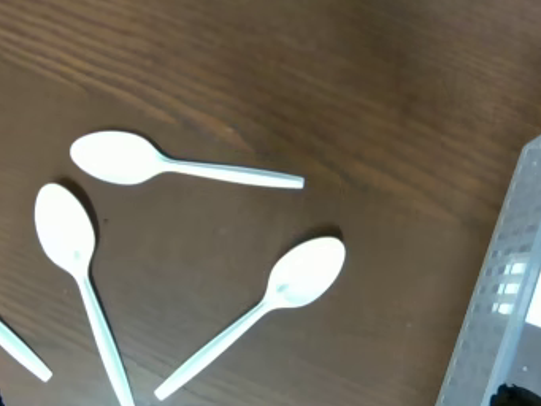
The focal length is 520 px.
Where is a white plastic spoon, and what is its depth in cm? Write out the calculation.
Position in the image: (116, 154)
Opposite edges: (70, 149), (300, 187)
Span in the image = √((300 − 70)² + (187 − 149)²) = 233 px
Physical span ≈ 17.0 cm
Depth = focal length × physical span ÷ span in the image = 520 × 17.0 ÷ 233 = 37.9 cm
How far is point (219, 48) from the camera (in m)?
0.392
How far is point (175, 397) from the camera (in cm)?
36.3
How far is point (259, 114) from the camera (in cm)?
38.7
